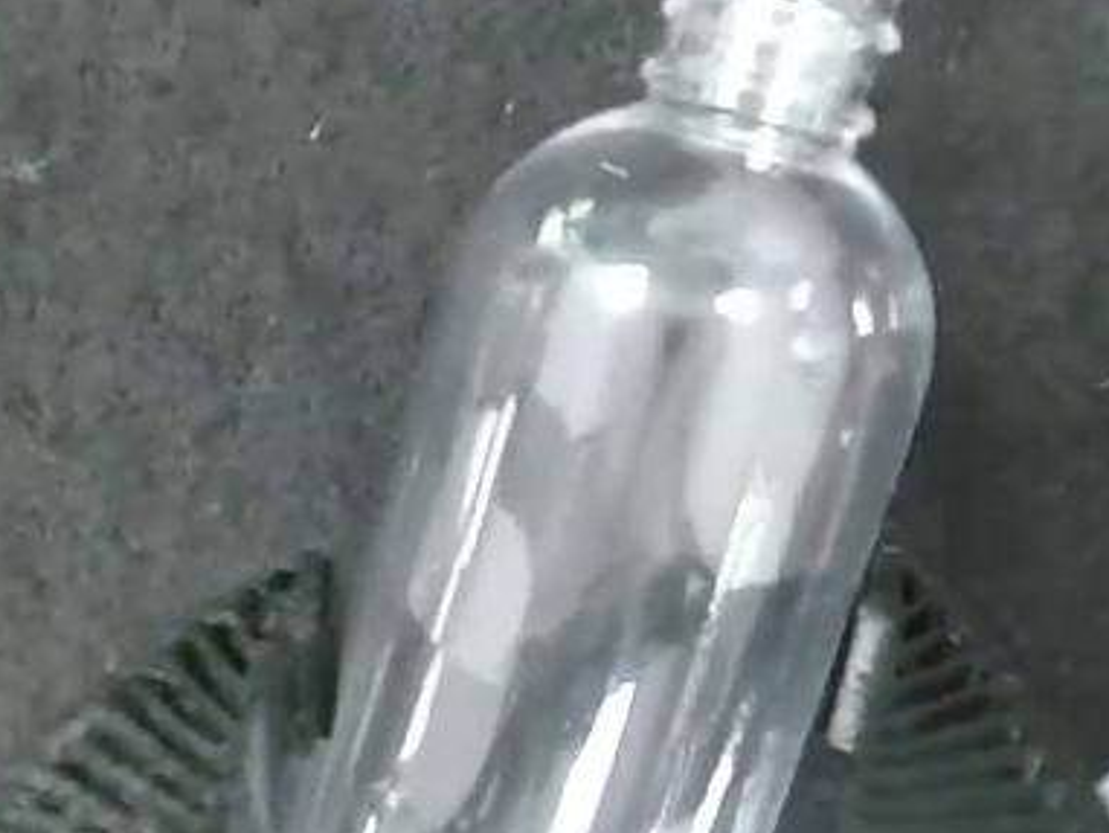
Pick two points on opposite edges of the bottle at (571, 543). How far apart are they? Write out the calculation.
Actual size: about 4.9 cm
Edges: (396, 488), (839, 628)
Apparent size = sqrt((839 - 396)^2 + (628 - 488)^2) = 465 px
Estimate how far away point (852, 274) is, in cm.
12.6
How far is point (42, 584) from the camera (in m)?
0.152
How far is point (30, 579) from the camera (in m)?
0.152
